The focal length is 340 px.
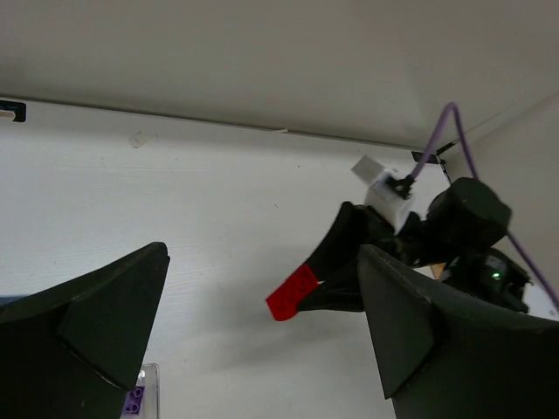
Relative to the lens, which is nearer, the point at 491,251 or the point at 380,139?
the point at 491,251

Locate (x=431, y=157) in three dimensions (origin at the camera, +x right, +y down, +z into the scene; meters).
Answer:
(0.455, -0.159, 0.982)

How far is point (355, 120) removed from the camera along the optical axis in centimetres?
77.5

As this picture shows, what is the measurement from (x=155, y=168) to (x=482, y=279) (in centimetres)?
48.6

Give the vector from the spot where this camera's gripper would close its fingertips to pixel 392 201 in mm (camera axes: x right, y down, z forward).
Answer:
(124, -28, 190)

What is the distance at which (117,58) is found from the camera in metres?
0.489

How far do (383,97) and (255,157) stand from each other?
0.978ft

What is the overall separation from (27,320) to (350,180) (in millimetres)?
751

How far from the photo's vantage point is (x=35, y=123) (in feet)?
1.643

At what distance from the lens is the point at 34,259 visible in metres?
0.433

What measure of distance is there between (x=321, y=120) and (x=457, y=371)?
0.723 m

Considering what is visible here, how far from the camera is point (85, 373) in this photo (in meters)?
0.088

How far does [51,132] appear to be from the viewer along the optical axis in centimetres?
50.7

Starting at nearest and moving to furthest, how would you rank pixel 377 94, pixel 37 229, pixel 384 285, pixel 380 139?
1. pixel 384 285
2. pixel 37 229
3. pixel 377 94
4. pixel 380 139

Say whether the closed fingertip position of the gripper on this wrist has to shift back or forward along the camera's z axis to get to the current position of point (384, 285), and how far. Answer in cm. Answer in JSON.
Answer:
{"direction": "back", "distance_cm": 3.8}

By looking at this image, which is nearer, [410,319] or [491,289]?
[410,319]

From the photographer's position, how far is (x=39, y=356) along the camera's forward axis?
2.79 inches

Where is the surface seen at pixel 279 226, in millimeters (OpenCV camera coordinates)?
(13, 25, 634)

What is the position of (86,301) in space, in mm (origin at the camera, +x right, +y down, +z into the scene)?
(-48, 23, 88)

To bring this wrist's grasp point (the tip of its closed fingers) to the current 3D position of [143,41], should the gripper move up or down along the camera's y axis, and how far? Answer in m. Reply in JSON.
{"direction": "up", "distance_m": 0.255}

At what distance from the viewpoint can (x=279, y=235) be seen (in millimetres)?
626

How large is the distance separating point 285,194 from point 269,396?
1.153ft

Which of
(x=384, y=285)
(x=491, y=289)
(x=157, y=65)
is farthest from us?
(x=157, y=65)

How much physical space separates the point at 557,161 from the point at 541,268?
0.885ft

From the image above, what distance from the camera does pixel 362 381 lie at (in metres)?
0.586

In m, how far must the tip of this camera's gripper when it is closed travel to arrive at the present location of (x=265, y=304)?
0.430

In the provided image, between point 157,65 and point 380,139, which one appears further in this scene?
point 380,139
